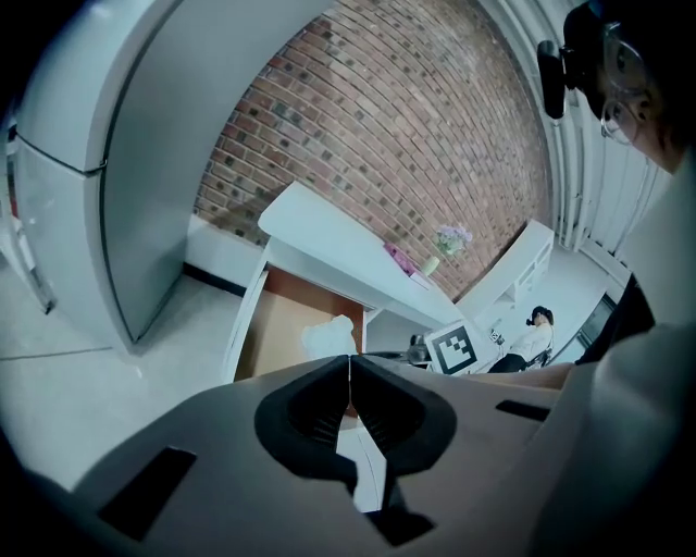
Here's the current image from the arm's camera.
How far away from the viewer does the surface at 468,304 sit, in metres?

1.503 metres

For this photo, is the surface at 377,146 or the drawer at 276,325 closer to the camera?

the drawer at 276,325

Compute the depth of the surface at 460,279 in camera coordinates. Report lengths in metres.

1.495 metres

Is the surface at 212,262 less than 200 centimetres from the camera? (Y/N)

Y

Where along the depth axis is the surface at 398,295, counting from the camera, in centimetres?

36.5 centimetres

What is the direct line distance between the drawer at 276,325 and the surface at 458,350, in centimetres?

40.1 centimetres

